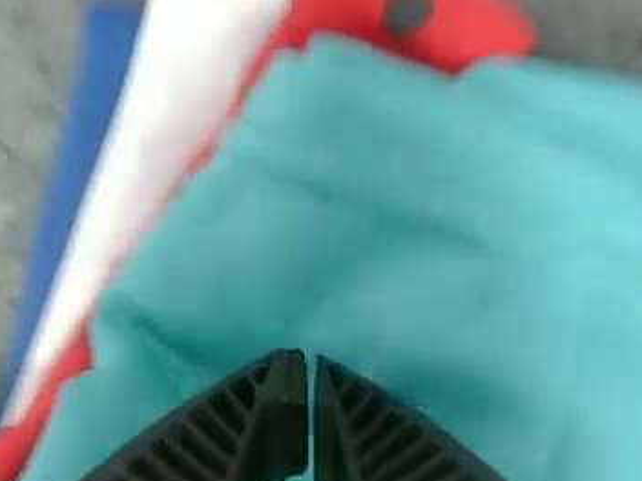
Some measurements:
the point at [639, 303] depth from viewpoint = 13.3 centimetres.
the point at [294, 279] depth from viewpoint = 14.2 centimetres.
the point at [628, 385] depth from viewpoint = 13.1 centimetres.
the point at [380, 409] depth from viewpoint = 11.5 centimetres.
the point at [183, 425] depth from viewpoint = 10.9 centimetres.
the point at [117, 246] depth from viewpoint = 17.1 centimetres.
